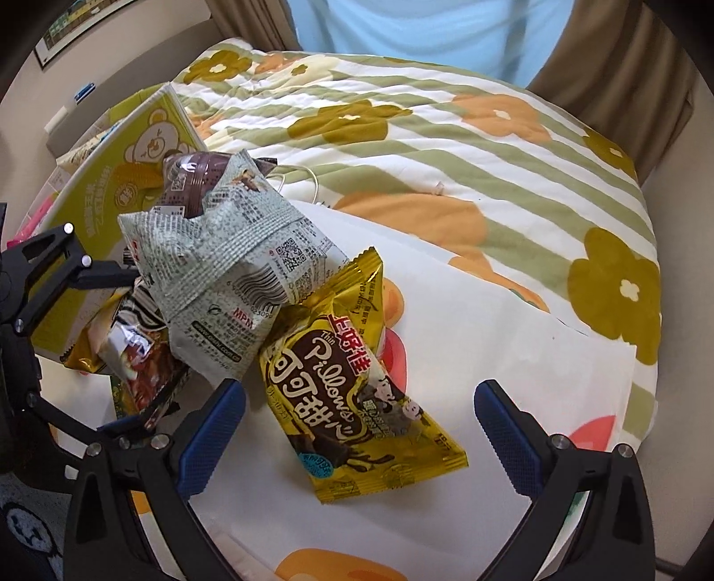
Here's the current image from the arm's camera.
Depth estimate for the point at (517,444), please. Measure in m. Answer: 0.071 m.
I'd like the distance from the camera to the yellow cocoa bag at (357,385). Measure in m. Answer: 0.109 m.
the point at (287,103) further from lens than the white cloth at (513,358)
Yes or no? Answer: Yes.
